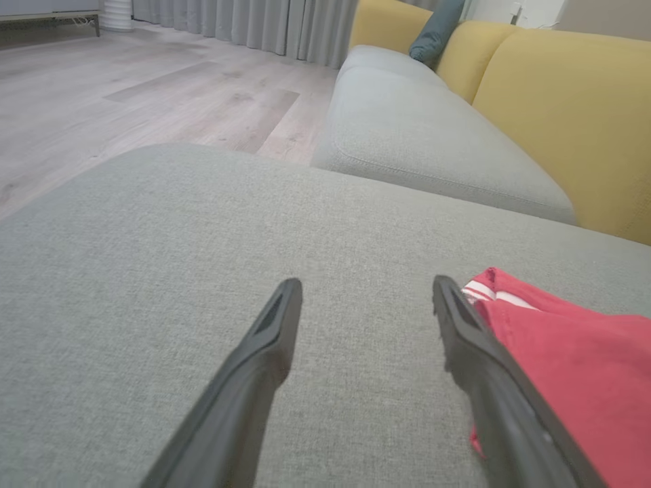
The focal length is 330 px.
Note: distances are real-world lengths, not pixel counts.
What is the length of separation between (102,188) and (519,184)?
0.675m

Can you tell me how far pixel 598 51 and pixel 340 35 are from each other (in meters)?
3.114

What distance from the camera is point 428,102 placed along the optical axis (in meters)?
1.023

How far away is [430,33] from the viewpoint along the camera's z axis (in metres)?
2.157

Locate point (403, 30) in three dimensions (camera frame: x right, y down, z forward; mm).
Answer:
(575, -1575, 2413)

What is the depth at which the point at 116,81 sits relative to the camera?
178.4cm

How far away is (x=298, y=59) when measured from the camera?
3.498 metres

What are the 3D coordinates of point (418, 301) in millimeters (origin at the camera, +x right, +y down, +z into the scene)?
(72, 45, 249)

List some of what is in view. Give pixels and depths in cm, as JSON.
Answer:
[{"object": "garment", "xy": [609, 366], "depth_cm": 17.4}, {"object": "yellow backrest", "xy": [644, 136], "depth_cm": 55.7}]

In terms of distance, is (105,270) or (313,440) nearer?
(313,440)

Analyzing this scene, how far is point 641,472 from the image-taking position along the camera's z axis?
0.457ft

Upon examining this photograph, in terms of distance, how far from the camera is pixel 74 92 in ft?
5.101

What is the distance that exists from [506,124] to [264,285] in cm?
119.8

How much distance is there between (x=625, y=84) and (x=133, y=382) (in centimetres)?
96.2

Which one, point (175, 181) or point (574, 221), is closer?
point (175, 181)

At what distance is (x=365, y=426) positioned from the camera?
17.3 centimetres

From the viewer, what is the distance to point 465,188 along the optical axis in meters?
0.609

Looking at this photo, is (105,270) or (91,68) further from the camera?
(91,68)
